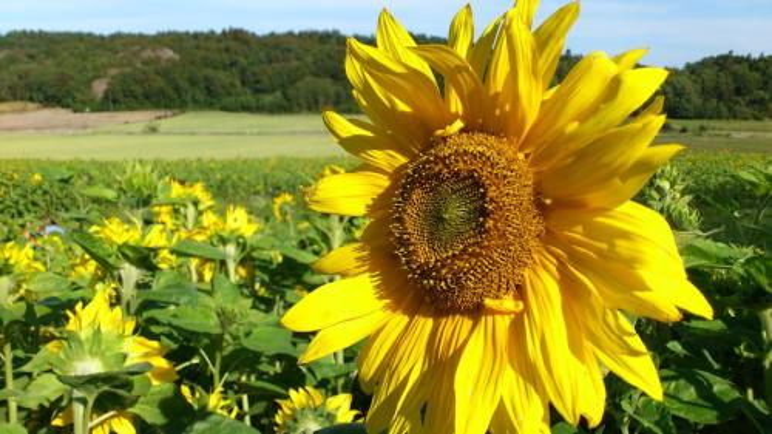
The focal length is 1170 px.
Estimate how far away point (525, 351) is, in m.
0.627
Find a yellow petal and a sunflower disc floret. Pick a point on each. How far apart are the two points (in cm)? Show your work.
Yellow petal: pixel (558, 346), depth: about 60.4 cm
Sunflower disc floret: pixel (467, 221), depth: about 66.4 cm
Difference in the image plane: about 7.8 cm
Depth difference = 66.4 - 60.4 = 6.0 cm
Straight-line distance = sqrt(difference in the image plane^2 + depth difference^2) = sqrt(7.8^2 + 6.0^2) = 9.8 cm
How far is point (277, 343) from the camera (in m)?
0.862
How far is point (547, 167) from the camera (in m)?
0.629
